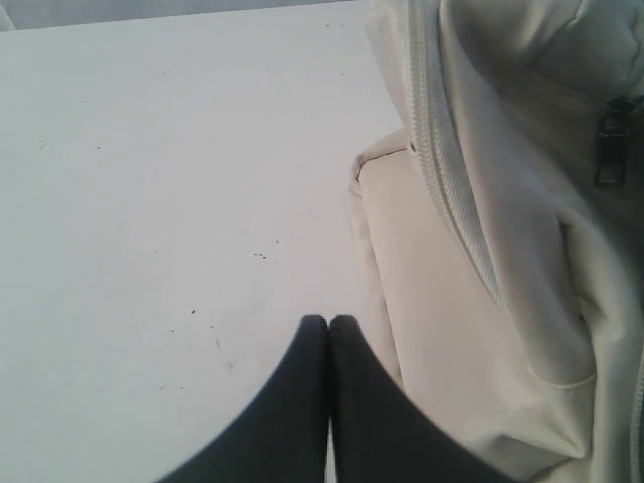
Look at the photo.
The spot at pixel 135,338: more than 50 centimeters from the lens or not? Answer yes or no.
no
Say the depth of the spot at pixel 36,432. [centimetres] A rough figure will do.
Its depth is about 25 centimeters.
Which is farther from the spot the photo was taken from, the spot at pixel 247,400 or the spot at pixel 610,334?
That would be the spot at pixel 247,400.
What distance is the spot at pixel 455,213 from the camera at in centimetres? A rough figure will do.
Around 16 centimeters.
